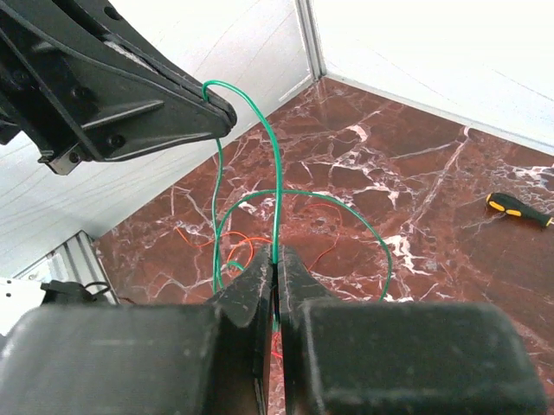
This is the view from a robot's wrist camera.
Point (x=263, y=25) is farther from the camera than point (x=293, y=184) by 11.3 cm.
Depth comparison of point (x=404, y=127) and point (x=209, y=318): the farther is point (x=404, y=127).
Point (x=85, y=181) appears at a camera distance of 71.0 cm.
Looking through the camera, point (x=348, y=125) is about 73.7 cm away.
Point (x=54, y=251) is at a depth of 73.8 cm.
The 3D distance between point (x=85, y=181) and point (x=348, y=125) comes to 57.2 cm.
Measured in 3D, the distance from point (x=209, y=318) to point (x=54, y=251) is 86.0 cm.
